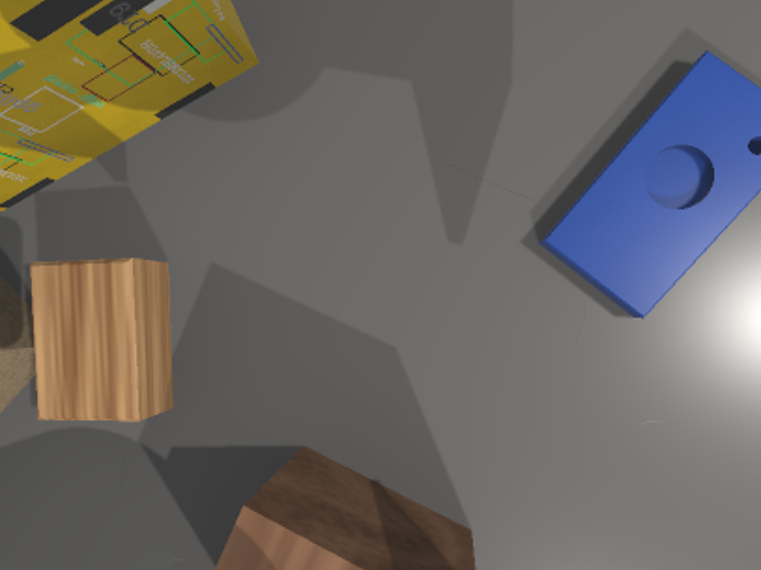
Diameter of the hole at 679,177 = 1.8cm
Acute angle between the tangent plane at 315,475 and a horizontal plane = 90°
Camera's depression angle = 83°
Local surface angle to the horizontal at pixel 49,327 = 0°
